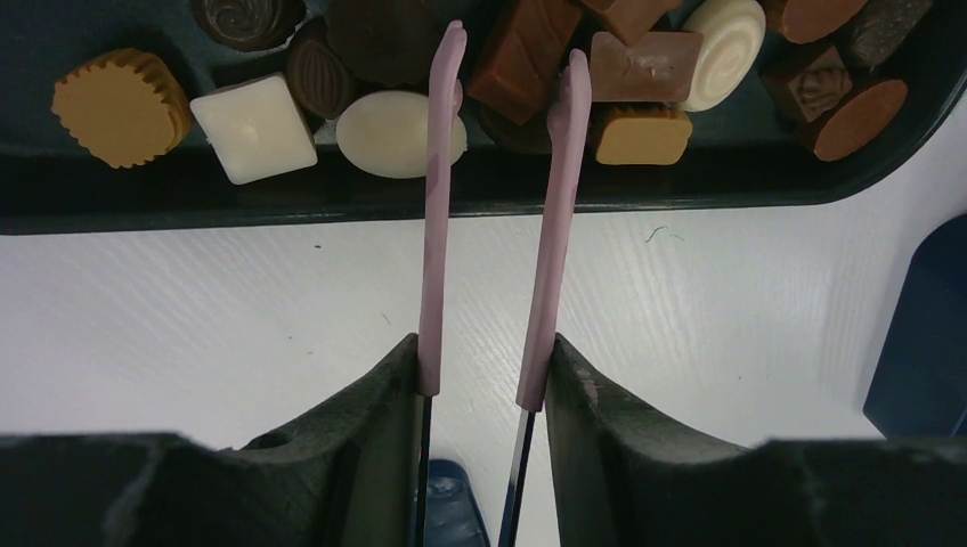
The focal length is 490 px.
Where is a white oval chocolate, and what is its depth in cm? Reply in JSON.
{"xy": [381, 125], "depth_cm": 14.8}
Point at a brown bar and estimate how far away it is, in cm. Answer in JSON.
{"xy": [514, 74], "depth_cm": 13.8}
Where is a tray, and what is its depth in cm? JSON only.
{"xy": [747, 168], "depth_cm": 18.8}
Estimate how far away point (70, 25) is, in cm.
13.3
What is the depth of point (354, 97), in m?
0.145
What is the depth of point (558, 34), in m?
0.140
